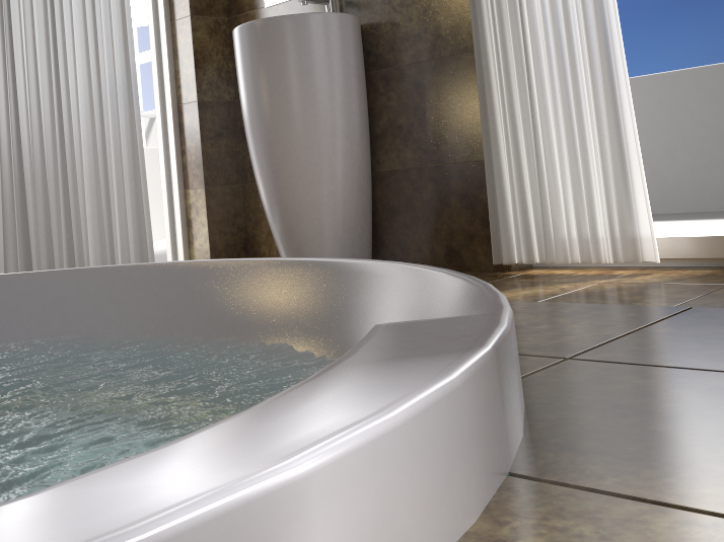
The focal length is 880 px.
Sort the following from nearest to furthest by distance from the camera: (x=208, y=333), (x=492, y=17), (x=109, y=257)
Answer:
(x=208, y=333), (x=492, y=17), (x=109, y=257)

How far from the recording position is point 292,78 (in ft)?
9.27

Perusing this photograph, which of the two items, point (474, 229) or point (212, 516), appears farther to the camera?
point (474, 229)

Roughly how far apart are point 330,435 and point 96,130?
9.39 feet

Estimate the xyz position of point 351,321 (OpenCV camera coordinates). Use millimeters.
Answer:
(-17, 71, 1328)

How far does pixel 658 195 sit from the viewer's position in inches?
204

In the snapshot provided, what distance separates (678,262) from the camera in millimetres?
2619

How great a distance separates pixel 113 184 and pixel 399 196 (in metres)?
1.04

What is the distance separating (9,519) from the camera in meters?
0.39

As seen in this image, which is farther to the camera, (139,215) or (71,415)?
(139,215)

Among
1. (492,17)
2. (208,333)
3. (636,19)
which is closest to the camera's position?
(208,333)

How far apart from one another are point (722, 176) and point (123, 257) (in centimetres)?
334

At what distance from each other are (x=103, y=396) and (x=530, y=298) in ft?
4.33

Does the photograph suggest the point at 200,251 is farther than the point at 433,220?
Yes

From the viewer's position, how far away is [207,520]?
1.25ft

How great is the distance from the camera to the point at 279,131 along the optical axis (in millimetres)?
2869

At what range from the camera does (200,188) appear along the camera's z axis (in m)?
3.55

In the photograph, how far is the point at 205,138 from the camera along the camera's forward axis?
352cm

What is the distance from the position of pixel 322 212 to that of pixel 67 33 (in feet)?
3.74

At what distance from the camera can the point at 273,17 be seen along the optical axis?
2.81m

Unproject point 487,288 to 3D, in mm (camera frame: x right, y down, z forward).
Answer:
(130, 15, 949)

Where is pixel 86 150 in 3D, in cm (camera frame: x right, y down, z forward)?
(-99, -42, 309)

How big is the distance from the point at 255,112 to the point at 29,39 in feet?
2.73
